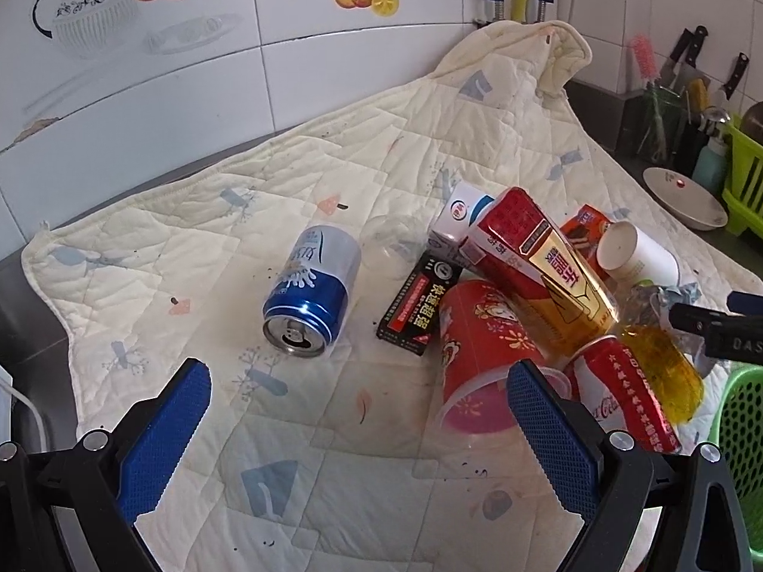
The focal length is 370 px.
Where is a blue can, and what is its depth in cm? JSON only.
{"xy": [311, 290], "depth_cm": 28.6}
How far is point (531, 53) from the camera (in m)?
0.399
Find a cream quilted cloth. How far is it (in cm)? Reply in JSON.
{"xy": [297, 458], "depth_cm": 23.5}
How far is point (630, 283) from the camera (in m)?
0.274
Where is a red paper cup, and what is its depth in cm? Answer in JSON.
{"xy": [479, 363], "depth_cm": 20.8}
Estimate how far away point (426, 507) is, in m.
0.202
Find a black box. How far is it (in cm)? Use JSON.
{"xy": [419, 309], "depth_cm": 31.4}
